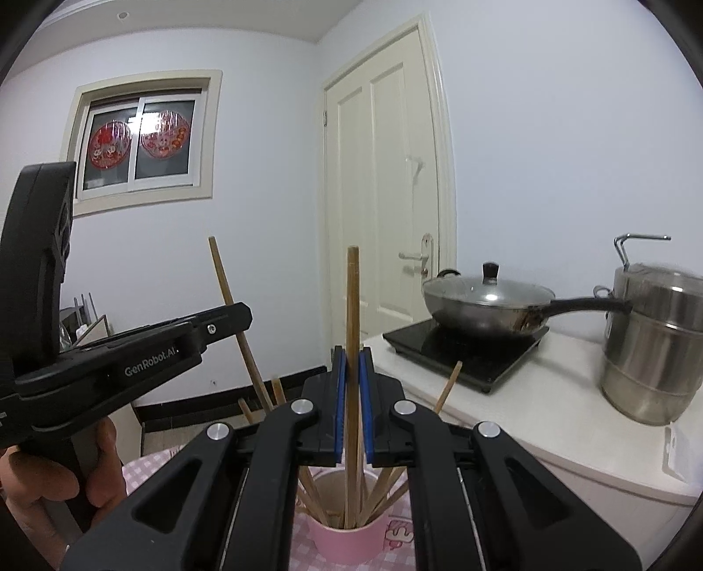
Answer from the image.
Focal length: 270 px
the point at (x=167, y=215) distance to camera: 47.3 in
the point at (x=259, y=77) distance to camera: 51.1 in
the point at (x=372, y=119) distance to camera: 45.2 in
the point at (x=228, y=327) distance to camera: 5.8 in
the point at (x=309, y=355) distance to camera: 70.8 in
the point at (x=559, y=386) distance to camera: 14.7 in
